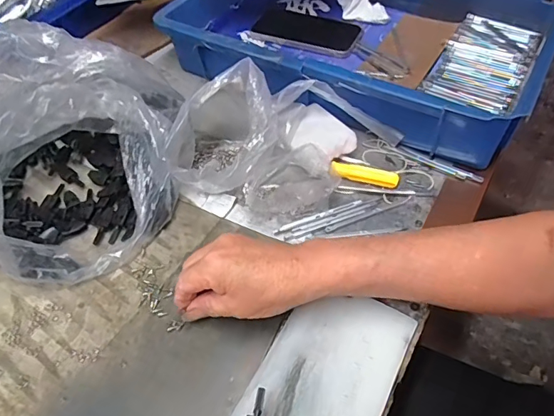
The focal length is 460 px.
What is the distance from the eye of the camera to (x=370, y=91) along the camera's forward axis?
453 mm

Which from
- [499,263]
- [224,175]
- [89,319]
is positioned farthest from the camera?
[224,175]

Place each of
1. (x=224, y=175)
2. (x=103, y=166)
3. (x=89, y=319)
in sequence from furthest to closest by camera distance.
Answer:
(x=103, y=166) → (x=224, y=175) → (x=89, y=319)

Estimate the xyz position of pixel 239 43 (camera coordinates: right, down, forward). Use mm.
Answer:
(-40, -179, 505)

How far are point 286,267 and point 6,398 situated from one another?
0.765 ft

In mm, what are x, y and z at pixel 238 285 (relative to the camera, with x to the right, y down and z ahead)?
(-27, 55, 332)

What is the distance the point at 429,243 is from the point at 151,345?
0.753 feet

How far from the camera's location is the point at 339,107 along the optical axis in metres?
0.49

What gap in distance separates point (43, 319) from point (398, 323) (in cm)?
29.4

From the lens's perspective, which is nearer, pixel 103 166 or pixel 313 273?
pixel 313 273

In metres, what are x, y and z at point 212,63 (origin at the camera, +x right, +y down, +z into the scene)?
(-0.077, -0.171, 0.550)

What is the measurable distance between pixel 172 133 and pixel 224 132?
0.421 ft

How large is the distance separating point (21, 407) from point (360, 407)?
0.25 meters

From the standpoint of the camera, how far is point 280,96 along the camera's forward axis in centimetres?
47.4

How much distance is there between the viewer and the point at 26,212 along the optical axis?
44.8 centimetres

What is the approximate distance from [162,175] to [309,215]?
0.470 feet

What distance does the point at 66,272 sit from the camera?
40.2 centimetres

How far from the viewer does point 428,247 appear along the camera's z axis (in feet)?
1.08

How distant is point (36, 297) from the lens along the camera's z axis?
0.40 m

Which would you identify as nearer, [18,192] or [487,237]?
[487,237]

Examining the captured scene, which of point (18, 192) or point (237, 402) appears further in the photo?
point (18, 192)

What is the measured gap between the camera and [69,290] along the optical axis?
1.337 ft

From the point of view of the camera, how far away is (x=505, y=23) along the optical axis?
58.0 centimetres
